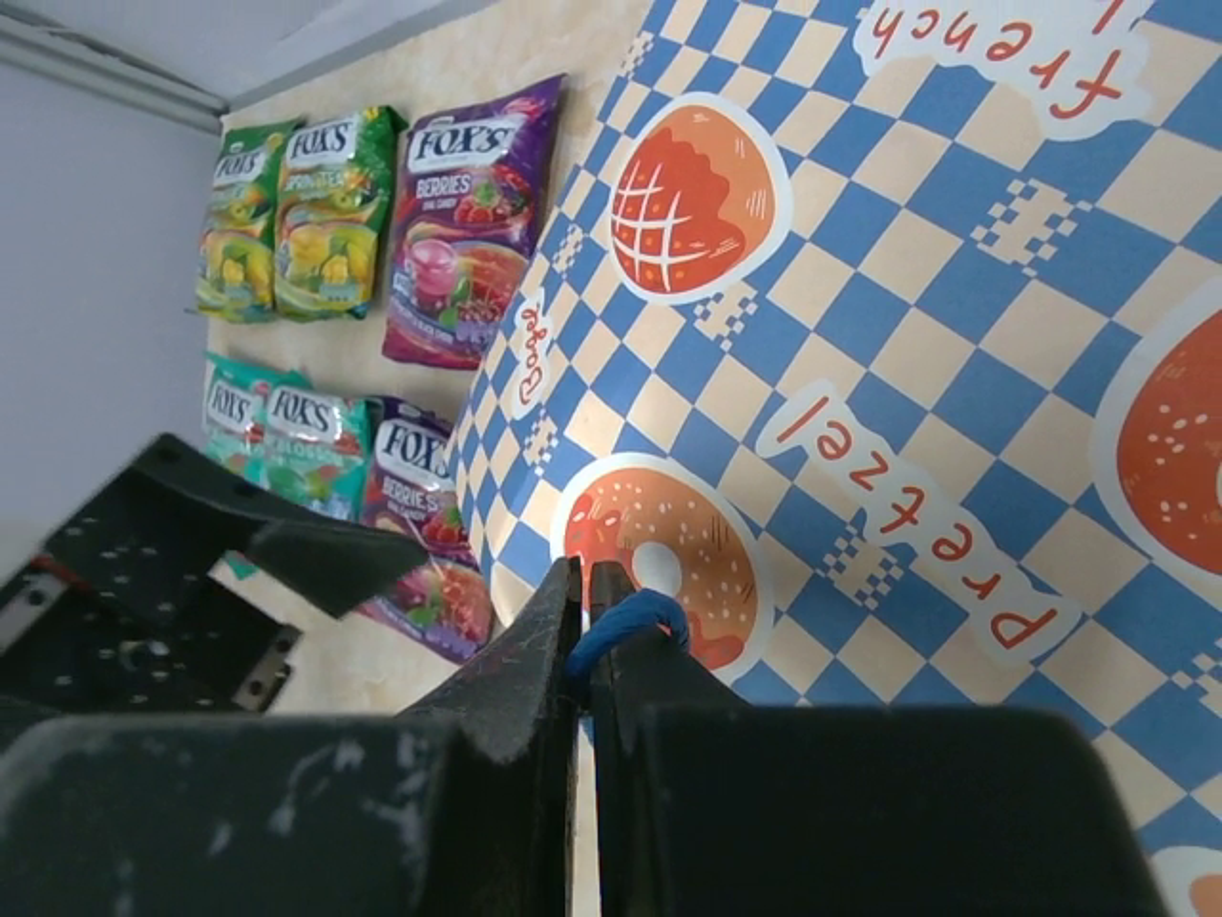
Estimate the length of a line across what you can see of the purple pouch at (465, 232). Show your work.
True size ≈ 15.8 cm
Endpoints: (447, 368), (484, 103)
Apparent size = √((484 − 447)² + (368 − 103)²) = 268 px
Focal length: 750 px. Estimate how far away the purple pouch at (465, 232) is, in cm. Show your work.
Depth = focal length × true size ÷ apparent size = 750 × 15.8 ÷ 268 = 44.2 cm
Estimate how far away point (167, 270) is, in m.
0.731
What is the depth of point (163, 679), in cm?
26.3
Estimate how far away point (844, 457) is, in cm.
13.8
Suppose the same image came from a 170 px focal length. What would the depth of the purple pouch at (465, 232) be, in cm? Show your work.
Depth = focal length × true size ÷ apparent size = 170 × 15.8 ÷ 268 = 10.0 cm
